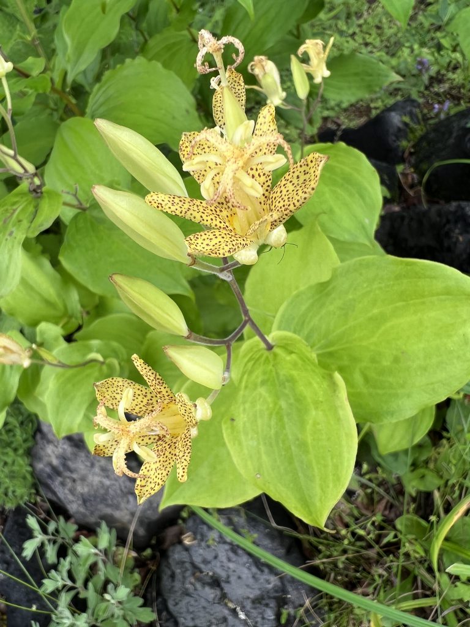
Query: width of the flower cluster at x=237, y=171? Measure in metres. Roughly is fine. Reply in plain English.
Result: About 0.05 m.
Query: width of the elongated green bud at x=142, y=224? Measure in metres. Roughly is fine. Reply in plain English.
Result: About 0.01 m.
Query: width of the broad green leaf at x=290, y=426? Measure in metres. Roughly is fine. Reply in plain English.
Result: About 0.04 m.
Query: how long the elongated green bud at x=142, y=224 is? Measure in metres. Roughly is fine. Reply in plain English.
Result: I make the elongated green bud at x=142, y=224 about 0.03 m.
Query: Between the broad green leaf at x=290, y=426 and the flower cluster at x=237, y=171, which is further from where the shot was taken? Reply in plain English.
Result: The broad green leaf is further away.
